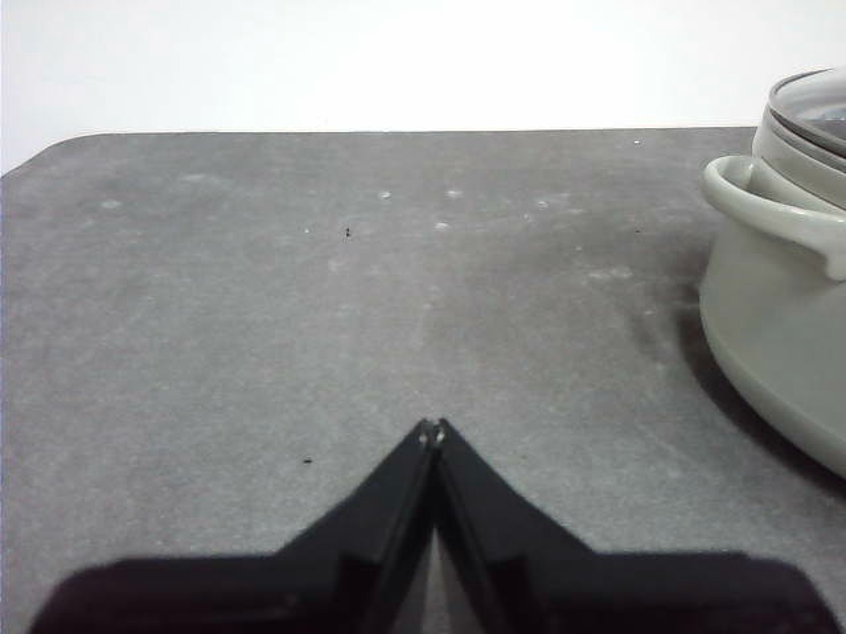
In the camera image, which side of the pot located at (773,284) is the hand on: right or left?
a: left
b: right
a
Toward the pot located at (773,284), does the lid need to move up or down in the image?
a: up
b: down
b
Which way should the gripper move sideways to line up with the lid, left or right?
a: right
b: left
a
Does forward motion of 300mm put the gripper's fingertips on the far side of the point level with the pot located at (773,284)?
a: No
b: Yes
b
